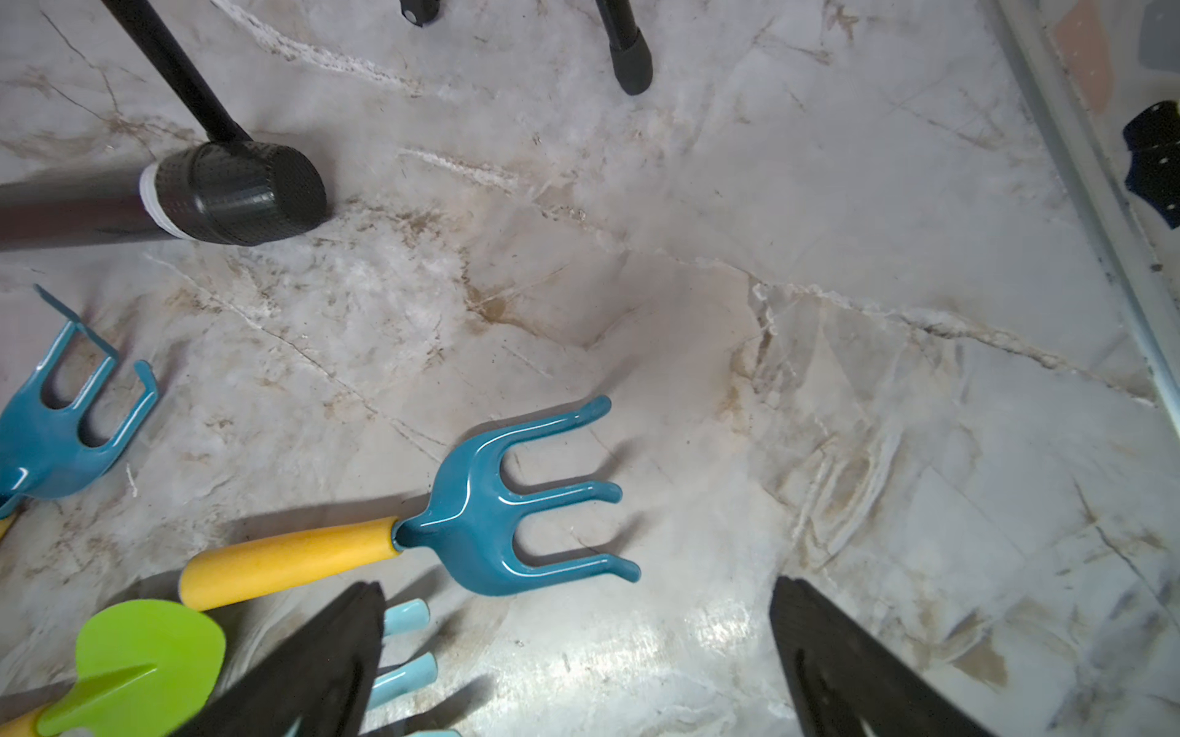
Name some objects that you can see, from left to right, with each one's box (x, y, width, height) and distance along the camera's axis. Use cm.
- green garden trowel: [0, 599, 226, 138], 21.3 cm
- blue garden hand fork: [179, 396, 461, 214], 19.4 cm
- blue garden hand fork: [284, 599, 176, 138], 18.9 cm

